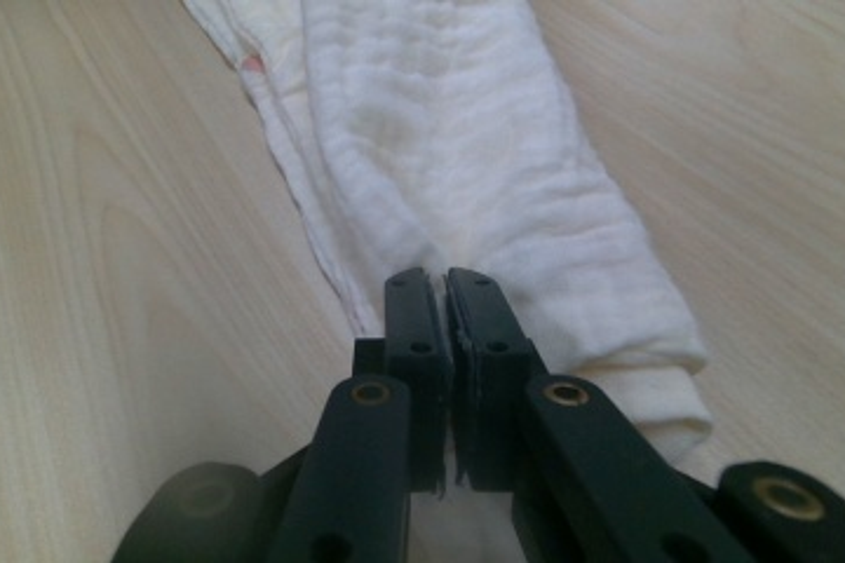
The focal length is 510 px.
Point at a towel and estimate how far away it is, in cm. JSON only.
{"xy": [458, 141], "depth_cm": 13.1}
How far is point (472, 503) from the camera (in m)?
0.088
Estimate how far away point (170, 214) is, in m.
0.149
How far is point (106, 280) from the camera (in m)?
0.142
